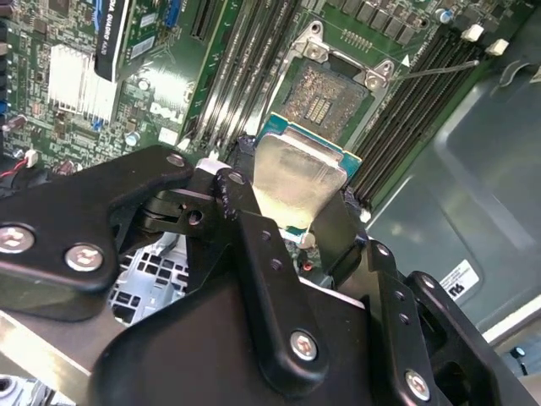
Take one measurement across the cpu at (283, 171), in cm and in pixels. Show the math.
Physical size ≈ 3.9 cm
Opposite edges: (254, 155), (330, 198)
Size in pixels = √((330 - 254)² + (198 - 155)²) = 87 px
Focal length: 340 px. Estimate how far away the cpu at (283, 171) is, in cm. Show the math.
Distance from the camera = focal length · physical size / size in pixels = 340 · 3.9 / 87 = 15.2 cm
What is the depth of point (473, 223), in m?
0.197
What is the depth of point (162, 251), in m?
0.342
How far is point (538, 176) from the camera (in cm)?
17.2
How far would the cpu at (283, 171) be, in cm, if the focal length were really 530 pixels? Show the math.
Distance from the camera = focal length · physical size / size in pixels = 530 · 3.9 / 87 = 23.8 cm
